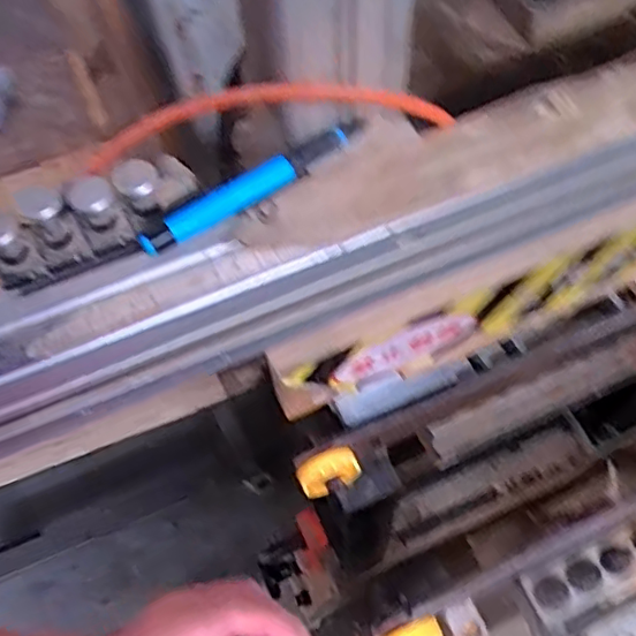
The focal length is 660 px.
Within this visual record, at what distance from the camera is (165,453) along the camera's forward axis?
1404 mm

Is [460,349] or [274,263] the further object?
[460,349]

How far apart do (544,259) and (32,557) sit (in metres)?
1.129

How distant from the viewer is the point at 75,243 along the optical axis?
30.0cm

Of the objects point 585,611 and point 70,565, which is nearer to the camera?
point 585,611

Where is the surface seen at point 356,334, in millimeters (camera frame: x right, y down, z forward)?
(24, 10, 412)

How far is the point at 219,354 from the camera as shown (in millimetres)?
350

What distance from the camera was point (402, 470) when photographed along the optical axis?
934mm

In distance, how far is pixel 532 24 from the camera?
66.2 centimetres

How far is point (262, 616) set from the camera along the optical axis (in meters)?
0.356

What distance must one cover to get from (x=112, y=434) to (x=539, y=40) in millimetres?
641

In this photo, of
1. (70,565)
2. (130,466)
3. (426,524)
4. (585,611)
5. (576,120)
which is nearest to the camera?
(576,120)

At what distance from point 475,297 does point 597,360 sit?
0.310 meters

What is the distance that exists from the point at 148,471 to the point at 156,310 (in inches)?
45.98

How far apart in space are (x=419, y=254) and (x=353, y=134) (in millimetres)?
73

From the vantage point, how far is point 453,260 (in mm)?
383

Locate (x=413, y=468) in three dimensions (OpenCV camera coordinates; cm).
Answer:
(13.3, 21.1, 92.8)

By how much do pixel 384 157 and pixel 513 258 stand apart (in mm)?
138

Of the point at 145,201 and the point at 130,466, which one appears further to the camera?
the point at 130,466

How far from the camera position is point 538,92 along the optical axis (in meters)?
0.342

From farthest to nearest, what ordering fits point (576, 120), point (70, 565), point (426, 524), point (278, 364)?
point (70, 565)
point (426, 524)
point (278, 364)
point (576, 120)

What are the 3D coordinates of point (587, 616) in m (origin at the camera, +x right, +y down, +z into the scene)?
(0.229, 0.254, 0.562)

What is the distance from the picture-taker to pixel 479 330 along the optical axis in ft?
1.574
